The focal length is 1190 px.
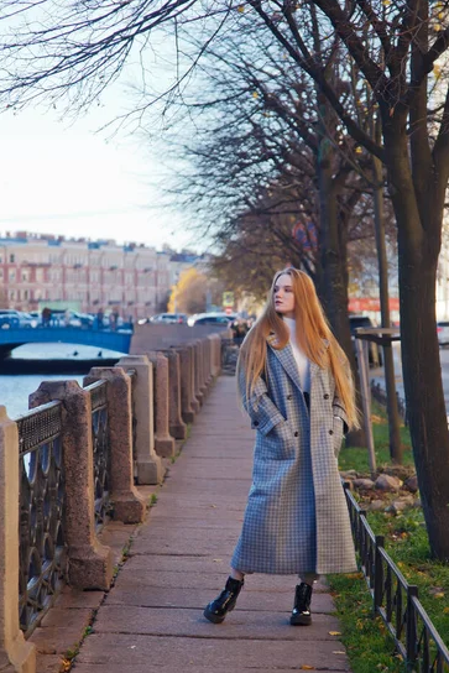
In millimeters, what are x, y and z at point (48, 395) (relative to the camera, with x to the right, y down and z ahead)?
(-921, 308, 6229)

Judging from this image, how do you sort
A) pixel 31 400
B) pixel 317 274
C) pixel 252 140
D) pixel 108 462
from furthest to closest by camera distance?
pixel 317 274 → pixel 252 140 → pixel 108 462 → pixel 31 400

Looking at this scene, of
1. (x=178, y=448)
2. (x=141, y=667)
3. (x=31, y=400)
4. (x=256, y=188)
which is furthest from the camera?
(x=256, y=188)

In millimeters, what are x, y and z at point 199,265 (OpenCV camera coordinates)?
(-1016, -2921, 48829)

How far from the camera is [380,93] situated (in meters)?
7.65

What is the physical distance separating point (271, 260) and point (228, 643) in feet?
116

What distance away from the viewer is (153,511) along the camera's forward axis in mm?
9274

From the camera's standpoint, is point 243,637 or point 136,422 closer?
point 243,637

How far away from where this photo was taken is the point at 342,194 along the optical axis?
2071 cm

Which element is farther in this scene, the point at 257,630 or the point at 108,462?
the point at 108,462

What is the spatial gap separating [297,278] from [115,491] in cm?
332

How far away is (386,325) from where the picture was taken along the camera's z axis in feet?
46.5

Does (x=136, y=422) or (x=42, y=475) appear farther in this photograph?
(x=136, y=422)

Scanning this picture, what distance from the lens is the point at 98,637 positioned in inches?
215

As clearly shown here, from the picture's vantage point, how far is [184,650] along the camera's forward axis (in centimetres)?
529

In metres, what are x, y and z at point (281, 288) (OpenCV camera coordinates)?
(0.27, -0.23, 5.66)

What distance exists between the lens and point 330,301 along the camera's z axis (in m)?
16.2

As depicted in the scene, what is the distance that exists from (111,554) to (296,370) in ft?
5.82

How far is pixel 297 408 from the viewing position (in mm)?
5570

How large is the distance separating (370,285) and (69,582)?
6048 cm

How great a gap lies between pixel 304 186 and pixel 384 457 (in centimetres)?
694

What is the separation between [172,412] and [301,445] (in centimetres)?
997

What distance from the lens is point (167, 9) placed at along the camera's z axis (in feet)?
24.5
